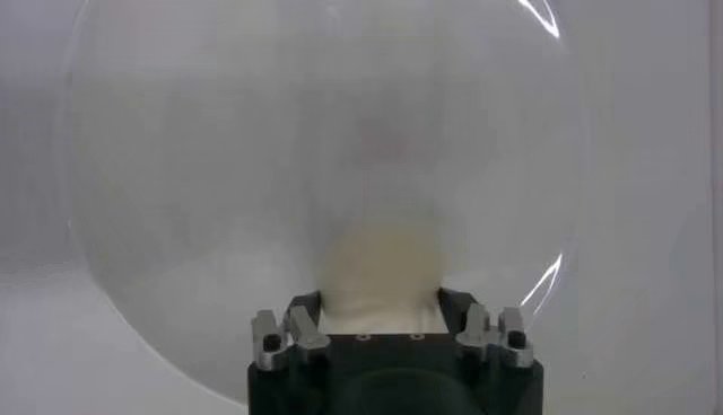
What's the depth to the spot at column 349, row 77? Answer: 22.8 centimetres.
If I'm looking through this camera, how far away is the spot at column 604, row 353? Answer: 30.5 centimetres.
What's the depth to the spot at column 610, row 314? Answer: 30.3 centimetres.
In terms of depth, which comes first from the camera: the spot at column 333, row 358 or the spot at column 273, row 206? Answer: The spot at column 333, row 358.
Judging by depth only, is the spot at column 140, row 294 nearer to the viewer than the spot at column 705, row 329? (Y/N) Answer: Y.
